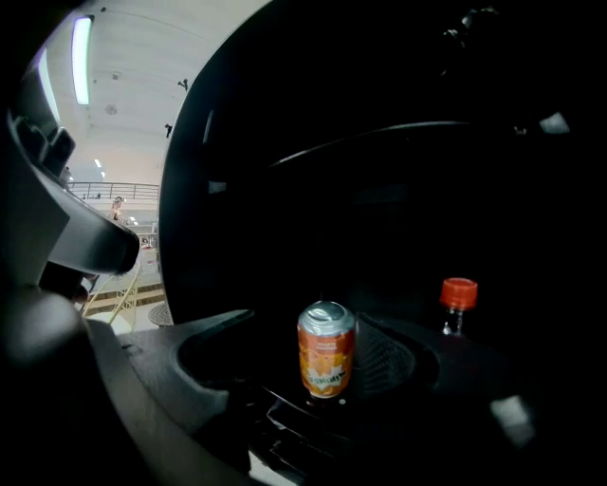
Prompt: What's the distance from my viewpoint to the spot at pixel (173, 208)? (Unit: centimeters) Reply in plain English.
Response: The spot at pixel (173, 208) is at a depth of 12.6cm.

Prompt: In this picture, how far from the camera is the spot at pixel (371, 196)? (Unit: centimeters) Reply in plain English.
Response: From the lens, the spot at pixel (371, 196) is about 29.4cm away.

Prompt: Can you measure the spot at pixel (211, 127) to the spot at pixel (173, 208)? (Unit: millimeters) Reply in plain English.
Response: The real-world distance between the spot at pixel (211, 127) and the spot at pixel (173, 208) is approximately 113mm.

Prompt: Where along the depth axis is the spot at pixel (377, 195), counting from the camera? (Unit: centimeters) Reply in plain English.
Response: The spot at pixel (377, 195) has a depth from the camera of 28.8cm.

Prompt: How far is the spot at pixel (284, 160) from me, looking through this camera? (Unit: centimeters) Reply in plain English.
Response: Seen from the camera, the spot at pixel (284, 160) lies at a depth of 12.4cm.

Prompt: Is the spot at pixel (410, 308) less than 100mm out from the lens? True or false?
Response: False.

